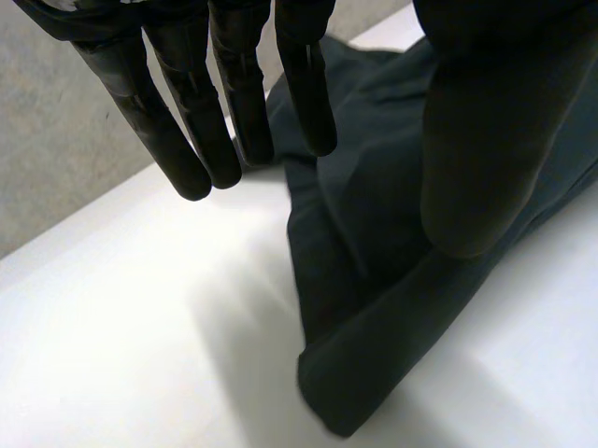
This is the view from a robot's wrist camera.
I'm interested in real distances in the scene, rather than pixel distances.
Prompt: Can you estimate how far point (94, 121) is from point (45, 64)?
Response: Estimated: 9.6 centimetres.

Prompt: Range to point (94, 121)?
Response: Looks like 58.1 centimetres.

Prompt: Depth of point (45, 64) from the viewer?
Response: Around 51.9 centimetres.

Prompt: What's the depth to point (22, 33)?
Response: Looks like 49.2 centimetres.

